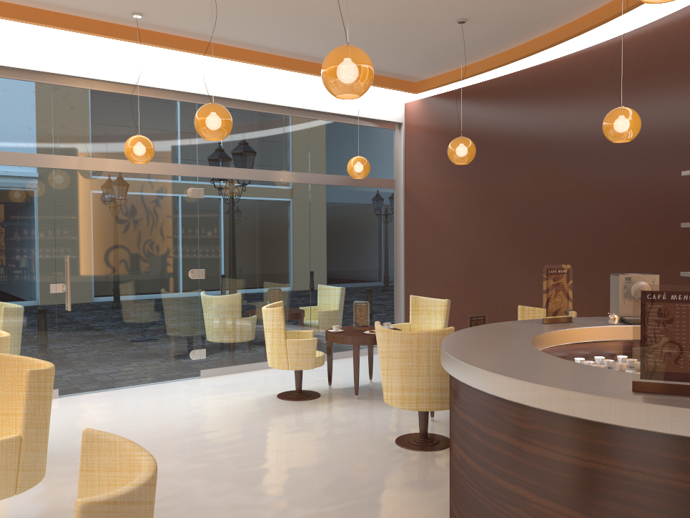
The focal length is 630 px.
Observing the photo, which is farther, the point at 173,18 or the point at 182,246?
the point at 182,246

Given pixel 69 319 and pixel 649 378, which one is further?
pixel 69 319

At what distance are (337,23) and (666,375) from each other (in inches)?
213

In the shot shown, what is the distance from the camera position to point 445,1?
20.1 feet

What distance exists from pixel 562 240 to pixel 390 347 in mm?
3247

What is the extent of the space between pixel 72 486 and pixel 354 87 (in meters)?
3.31

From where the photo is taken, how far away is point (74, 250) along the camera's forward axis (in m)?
7.03

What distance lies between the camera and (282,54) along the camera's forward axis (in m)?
7.85

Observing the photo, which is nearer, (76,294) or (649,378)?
(649,378)

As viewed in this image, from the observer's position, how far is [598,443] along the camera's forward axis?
2.42 metres

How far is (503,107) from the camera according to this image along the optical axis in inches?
319

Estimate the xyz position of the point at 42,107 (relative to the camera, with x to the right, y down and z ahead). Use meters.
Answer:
(-3.23, -1.61, 6.82)

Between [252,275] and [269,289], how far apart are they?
1.06 feet

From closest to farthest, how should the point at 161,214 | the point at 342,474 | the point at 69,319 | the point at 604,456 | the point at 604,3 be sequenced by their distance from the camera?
the point at 604,456 → the point at 342,474 → the point at 604,3 → the point at 69,319 → the point at 161,214

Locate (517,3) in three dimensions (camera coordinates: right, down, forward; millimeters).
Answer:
(1684, -2491, 6191)

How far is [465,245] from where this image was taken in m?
8.70

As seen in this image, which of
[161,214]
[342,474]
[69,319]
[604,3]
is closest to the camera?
[342,474]

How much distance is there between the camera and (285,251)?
8603 millimetres

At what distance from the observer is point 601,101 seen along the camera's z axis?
6757mm

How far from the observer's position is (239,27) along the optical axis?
6.86 meters

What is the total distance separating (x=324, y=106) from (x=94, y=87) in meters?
3.04

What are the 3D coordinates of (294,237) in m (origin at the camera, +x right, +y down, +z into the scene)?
(-0.69, -0.29, 8.68)

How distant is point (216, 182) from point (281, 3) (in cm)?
256
